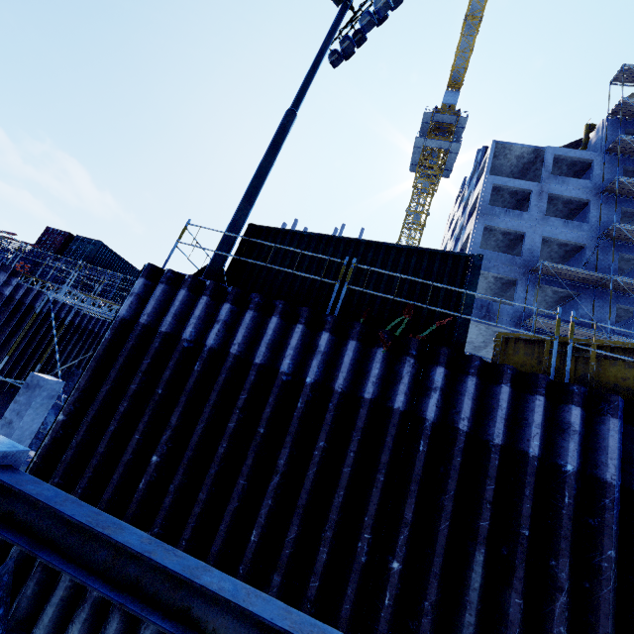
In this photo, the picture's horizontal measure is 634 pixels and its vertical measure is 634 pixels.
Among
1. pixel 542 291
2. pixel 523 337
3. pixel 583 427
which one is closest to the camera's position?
pixel 583 427

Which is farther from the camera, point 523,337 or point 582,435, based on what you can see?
point 523,337

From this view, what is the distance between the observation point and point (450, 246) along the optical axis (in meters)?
34.7

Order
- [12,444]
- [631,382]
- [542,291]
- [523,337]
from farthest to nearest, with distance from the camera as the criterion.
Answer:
1. [542,291]
2. [523,337]
3. [631,382]
4. [12,444]

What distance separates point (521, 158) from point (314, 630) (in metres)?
34.3

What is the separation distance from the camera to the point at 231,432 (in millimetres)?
5227

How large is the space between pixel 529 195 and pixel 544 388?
27.1 metres

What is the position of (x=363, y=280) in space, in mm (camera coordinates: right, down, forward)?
(1076, -844, 7402)

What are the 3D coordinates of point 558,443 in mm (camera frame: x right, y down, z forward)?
(3597, 1883, 4727)

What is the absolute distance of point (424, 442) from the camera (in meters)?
4.85

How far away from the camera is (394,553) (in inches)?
174

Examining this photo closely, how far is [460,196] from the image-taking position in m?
39.4

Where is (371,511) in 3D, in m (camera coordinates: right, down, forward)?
(0.80, 2.83, 4.61)

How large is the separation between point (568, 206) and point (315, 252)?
2746cm

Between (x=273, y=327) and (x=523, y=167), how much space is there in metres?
32.0

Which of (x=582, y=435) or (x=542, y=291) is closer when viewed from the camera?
(x=582, y=435)

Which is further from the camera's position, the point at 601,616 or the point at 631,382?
the point at 631,382

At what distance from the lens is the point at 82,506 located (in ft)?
10.2

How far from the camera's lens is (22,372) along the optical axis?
650 inches

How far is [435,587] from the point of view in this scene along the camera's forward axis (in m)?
4.22

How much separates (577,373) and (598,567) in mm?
3785

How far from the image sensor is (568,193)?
78.9 ft

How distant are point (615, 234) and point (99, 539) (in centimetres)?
3016
